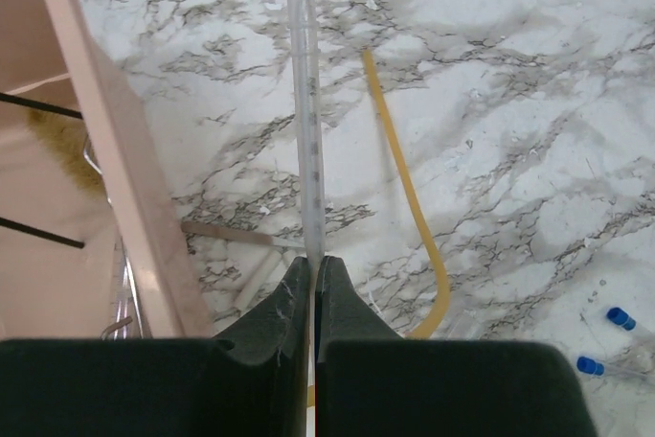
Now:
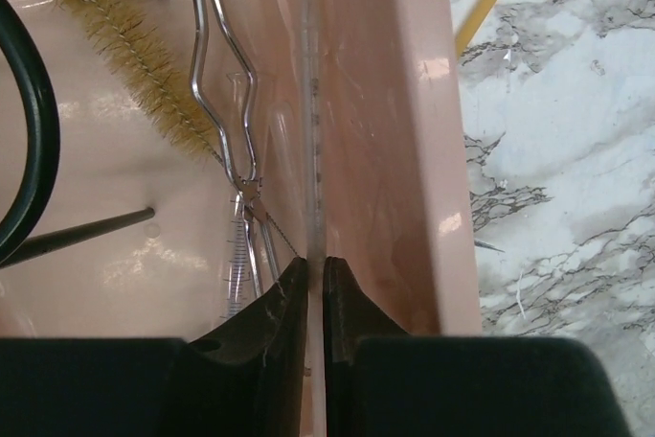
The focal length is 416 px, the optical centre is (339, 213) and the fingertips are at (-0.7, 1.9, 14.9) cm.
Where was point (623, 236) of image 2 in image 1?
[455, 238]
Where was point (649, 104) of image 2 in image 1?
[435, 135]
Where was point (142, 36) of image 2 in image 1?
[68, 136]
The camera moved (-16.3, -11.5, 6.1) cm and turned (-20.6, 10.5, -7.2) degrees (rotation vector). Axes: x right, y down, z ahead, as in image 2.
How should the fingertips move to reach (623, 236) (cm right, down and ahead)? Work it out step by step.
In image 1: (455, 238)
Lens distortion: small
Corrected for the turn = (455, 238) rotated by (20.6, -10.5, 7.2) degrees = (384, 96)
Shift in x = 384 - 623 = -239 px
Pixels from centre = 384 - 339 = 45 px
Depth = (focal length * move right - pixels from centre * move ahead) / shift = (416 * (-16.3) - 45 * 6.1) / (-239) = (-6780.8 - 274.5) / (-239) = -7055.3 / (-239) = 29.5 cm
Right of the camera ≈ 20.4 cm
Down from the camera ≈ 1.6 cm
Offset = (right, down, depth) - fingertips = (20.4, 1.6, 29.5) - (-0.7, 1.9, 14.9) = (21.1, -0.3, 14.6) cm
Is that point where the fingertips would close? no
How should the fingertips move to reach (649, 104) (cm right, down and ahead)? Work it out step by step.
In image 1: (435, 135)
Lens distortion: small
Corrected for the turn = (435, 135) rotated by (20.6, -10.5, 7.2) degrees = (384, -24)
Shift in x = 384 - 649 = -265 px
Pixels from centre = 384 - 339 = 45 px
Depth = (focal length * move right - pixels from centre * move ahead) / shift = (416 * (-16.3) - 45 * 6.1) / (-265) = (-6780.8 - 274.5) / (-265) = -7055.3 / (-265) = 26.6 cm
Right of the camera ≈ 20.1 cm
Down from the camera ≈ -7.0 cm
Offset = (right, down, depth) - fingertips = (20.1, -7.0, 26.6) - (-0.7, 1.9, 14.9) = (20.8, -8.9, 11.7) cm
Is that point where the fingertips would close? no
